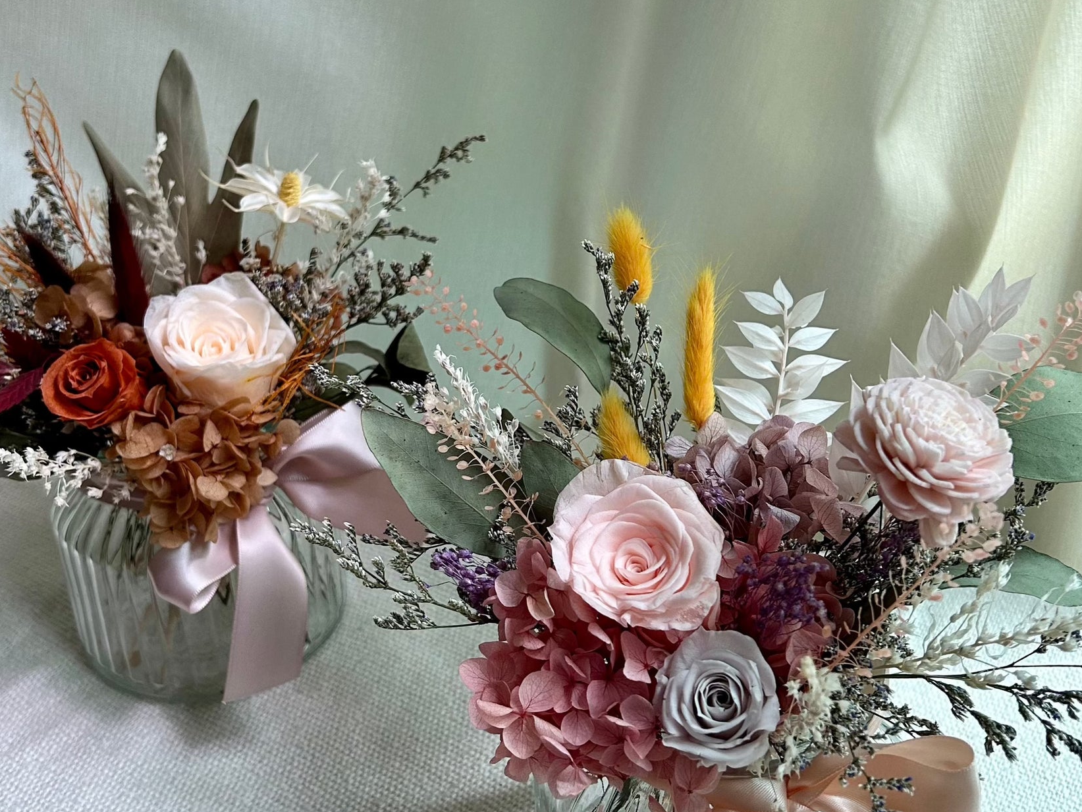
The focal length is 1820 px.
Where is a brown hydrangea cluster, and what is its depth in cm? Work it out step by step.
Position in the image: (199, 462)
Opposite edges: (128, 470), (296, 437)
Size in the image = √((296 − 128)² + (470 − 437)²) = 171 px
Physical size ≈ 5.5 cm
Distance from the camera = focal length × physical size / size in the image = 1820 × 5.5 / 171 = 58.5 cm
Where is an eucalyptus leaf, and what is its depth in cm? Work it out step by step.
Position in the image: (184, 153)
Opposite edges: (173, 51), (196, 279)
Size in the image = √((196 − 173)² + (279 − 51)²) = 229 px
Physical size ≈ 7.7 cm
Distance from the camera = focal length × physical size / size in the image = 1820 × 7.7 / 229 = 61.2 cm
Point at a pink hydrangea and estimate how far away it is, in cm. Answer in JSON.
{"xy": [574, 691], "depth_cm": 46.3}
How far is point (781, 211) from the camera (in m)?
0.703
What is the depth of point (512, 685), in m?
0.472
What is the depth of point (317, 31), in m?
0.735
